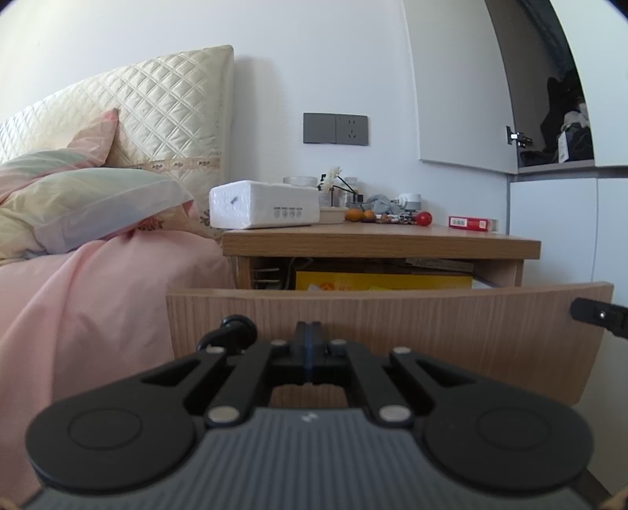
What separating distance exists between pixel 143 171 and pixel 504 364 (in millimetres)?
510

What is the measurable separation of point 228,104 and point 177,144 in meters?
0.166

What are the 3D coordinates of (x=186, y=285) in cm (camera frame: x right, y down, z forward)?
(-16.8, 3.3, 36.1)

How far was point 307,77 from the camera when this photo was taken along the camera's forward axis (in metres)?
0.671

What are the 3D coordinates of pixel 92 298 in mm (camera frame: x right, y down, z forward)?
(-183, 32, 189)

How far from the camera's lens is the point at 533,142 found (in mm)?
679

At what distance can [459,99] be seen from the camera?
665 mm

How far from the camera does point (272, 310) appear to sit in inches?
6.33

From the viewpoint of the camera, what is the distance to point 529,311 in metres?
0.160

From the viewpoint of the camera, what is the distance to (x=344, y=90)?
0.681m

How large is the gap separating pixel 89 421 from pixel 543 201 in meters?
0.880

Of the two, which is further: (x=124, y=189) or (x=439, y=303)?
(x=124, y=189)

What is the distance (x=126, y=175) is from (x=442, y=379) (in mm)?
448

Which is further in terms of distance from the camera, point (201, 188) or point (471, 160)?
point (471, 160)

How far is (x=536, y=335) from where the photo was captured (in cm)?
16.1

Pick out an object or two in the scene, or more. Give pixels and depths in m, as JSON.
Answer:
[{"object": "white tissue pack", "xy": [263, 204], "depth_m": 0.338}, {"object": "red ball", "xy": [424, 219], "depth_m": 0.522}, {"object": "wooden nightstand", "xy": [377, 241], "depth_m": 0.294}, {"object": "wall socket", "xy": [336, 128], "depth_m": 0.700}, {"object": "red packet", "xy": [473, 224], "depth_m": 0.445}, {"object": "yellow box", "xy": [383, 281], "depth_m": 0.337}]

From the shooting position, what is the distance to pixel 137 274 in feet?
0.888

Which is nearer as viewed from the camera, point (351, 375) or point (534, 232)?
point (351, 375)
